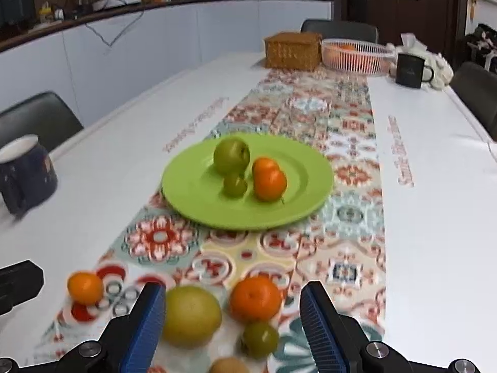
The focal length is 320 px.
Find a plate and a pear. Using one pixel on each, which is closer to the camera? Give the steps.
Plate: at (198, 205), depth ≈ 36.3 cm
Pear: at (191, 315), depth ≈ 21.4 cm
Comparison: 21.4 < 36.3
Answer: pear
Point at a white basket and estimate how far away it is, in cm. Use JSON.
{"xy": [357, 57], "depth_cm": 83.8}
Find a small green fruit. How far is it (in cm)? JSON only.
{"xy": [259, 338], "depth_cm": 21.6}
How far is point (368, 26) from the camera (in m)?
1.175
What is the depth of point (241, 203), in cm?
37.6
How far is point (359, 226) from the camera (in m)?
0.336
